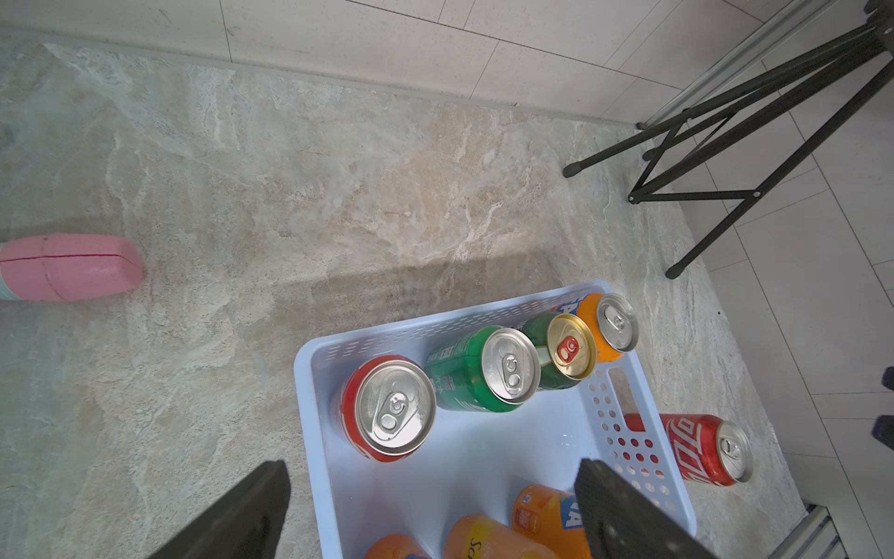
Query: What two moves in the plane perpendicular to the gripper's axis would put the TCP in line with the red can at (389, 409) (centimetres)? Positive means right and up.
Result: -2.8, -5.8
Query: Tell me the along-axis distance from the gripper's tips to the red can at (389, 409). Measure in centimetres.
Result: 7.9
